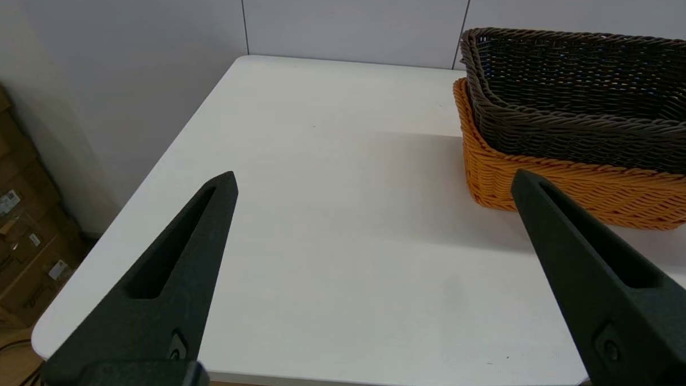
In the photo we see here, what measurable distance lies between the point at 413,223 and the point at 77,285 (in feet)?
1.00

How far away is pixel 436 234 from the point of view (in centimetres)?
37.4

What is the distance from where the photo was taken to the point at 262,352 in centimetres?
27.3

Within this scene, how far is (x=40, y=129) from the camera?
93.4 cm

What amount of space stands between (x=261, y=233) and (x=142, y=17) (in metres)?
0.56

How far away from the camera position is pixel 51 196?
3.506 feet

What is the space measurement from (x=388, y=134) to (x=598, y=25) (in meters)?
0.46

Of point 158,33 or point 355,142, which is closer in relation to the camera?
point 355,142

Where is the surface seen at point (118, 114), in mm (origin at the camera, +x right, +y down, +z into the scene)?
(-503, -175, 831)

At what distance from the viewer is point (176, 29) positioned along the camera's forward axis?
0.69 meters

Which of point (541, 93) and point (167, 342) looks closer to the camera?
point (167, 342)

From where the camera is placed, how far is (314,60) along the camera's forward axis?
27.53 inches

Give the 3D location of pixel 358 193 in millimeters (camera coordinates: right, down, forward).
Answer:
(17, 0, 417)

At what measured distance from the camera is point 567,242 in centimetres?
8.9

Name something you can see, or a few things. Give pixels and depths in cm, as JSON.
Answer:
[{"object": "dark basket", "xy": [585, 95], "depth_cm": 45.1}, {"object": "boxes", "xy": [13, 215], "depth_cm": 95.0}, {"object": "orange-tan basket", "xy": [580, 181], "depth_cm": 33.3}]

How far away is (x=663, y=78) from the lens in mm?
432

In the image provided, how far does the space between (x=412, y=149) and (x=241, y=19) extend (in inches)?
16.37

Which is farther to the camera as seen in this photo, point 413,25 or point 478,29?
point 413,25
